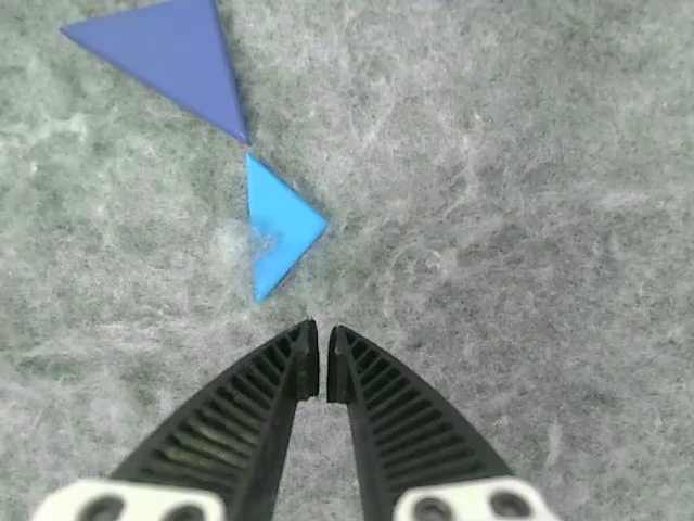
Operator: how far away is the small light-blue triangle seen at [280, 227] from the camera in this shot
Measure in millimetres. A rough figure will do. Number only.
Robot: 157
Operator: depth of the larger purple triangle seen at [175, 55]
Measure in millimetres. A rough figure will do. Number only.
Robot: 154
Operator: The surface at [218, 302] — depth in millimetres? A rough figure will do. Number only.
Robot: 162
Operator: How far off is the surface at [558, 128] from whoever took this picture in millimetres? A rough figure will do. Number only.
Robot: 164
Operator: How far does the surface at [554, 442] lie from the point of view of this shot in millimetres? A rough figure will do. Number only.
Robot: 165
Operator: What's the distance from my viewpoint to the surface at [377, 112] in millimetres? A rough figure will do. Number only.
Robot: 163
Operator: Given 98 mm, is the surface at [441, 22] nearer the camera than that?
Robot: No.
